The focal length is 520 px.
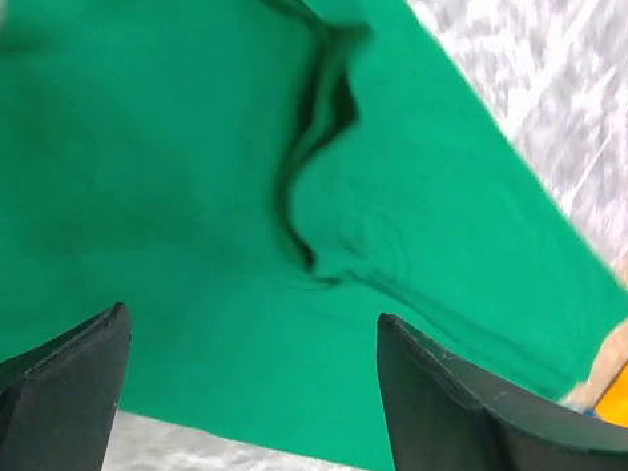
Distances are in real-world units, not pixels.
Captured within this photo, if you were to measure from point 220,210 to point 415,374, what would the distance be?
14.3cm

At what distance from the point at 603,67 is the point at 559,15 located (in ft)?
0.234

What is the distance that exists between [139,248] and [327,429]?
19.2 centimetres

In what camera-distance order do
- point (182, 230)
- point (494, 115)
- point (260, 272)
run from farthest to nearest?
1. point (494, 115)
2. point (260, 272)
3. point (182, 230)

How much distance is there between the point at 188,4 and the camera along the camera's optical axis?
19.7 cm

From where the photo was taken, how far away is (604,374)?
0.602 metres

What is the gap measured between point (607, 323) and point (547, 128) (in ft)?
0.880

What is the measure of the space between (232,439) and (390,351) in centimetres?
19.7

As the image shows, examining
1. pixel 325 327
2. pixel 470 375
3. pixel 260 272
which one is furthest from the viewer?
pixel 325 327

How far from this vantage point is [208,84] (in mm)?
211

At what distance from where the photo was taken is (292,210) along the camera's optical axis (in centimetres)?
25.4

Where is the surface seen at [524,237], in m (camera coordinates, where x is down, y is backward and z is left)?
(0.002, -0.392, -0.153)

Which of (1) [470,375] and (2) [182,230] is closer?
(1) [470,375]

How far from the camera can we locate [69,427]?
102mm

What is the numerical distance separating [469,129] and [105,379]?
0.256 meters

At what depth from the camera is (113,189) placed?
0.202 m

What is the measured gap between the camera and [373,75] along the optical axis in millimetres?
256

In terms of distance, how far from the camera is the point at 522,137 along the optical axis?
350 millimetres

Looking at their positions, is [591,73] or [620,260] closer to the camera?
[591,73]

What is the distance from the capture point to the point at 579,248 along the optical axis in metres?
0.448

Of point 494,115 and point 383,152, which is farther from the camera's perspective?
point 494,115

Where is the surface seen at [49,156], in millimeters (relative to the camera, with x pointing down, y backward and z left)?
(-29, -185, 97)

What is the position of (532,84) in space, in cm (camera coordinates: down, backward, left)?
(-9.3, -33.6, -13.4)
